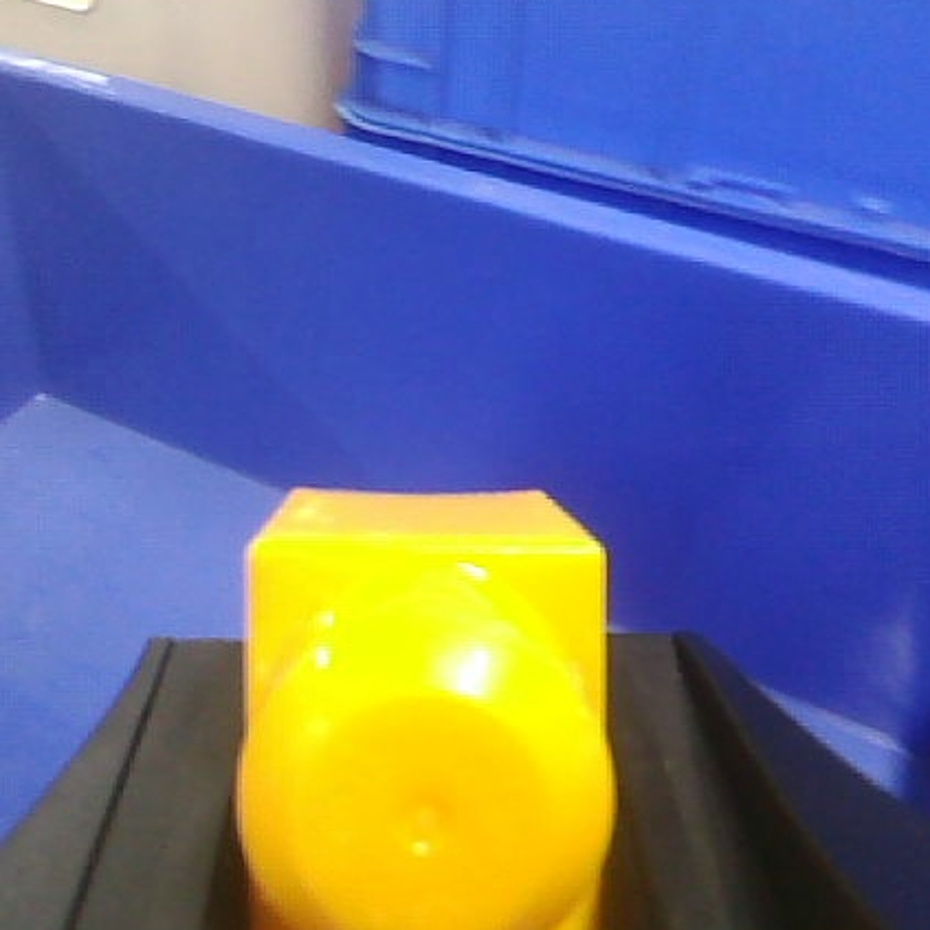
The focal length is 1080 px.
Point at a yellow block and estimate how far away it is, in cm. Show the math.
Location: (425, 781)
Opposite edges: (247, 739), (603, 739)
Apparent size = 603 - 247 = 356 px
Actual size: about 2.6 cm
Depth = focal length * actual size / apparent size = 1080 * 2.6 / 356 = 7.9 cm
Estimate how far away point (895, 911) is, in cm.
6.6
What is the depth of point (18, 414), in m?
0.534
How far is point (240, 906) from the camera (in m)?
0.083
